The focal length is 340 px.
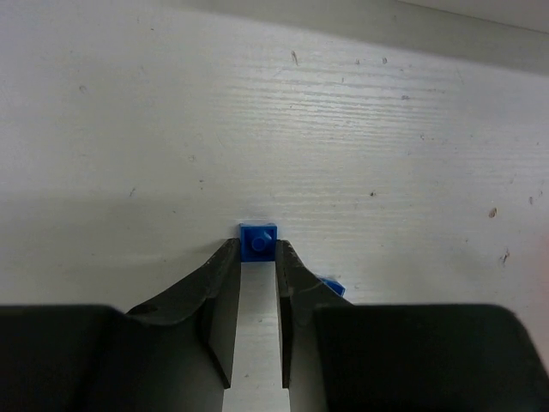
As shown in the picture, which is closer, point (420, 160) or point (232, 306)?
point (232, 306)

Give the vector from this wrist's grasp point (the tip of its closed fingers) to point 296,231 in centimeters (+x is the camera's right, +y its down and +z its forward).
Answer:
(1.5, -0.7, 0.8)

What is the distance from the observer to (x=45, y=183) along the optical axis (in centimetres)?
13.6

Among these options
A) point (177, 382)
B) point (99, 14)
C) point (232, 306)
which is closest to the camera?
point (177, 382)

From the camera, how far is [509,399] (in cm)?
2.9

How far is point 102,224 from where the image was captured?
0.465 ft

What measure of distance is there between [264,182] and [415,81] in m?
0.088

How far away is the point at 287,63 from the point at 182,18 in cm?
4.8

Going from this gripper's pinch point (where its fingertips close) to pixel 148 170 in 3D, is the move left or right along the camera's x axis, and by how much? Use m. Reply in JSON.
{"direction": "left", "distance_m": 0.049}

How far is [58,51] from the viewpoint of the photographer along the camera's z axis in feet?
0.430

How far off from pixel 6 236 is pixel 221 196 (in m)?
0.089

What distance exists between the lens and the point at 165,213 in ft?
0.479

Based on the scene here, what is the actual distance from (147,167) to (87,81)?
0.041 metres

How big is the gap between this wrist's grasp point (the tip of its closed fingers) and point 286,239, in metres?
0.014

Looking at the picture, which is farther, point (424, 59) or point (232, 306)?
point (424, 59)

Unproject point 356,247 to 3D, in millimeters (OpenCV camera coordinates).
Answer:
(39, 18, 165)

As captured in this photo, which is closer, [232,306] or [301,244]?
[232,306]

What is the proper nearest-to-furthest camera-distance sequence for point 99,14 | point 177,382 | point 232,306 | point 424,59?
point 177,382 → point 232,306 → point 99,14 → point 424,59

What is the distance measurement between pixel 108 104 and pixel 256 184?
0.228 feet

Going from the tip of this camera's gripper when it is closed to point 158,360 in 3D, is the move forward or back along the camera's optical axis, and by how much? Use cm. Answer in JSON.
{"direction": "back", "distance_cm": 10.2}

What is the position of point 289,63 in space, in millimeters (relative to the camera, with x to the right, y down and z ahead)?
(6, -65, 148)

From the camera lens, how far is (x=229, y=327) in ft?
0.306

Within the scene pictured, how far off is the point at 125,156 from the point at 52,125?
3.0cm

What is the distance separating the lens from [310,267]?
162 millimetres

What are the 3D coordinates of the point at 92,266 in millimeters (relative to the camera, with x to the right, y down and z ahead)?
(-79, 24, 143)

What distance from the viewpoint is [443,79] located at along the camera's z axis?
6.41 inches

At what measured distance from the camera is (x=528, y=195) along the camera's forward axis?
0.591 ft
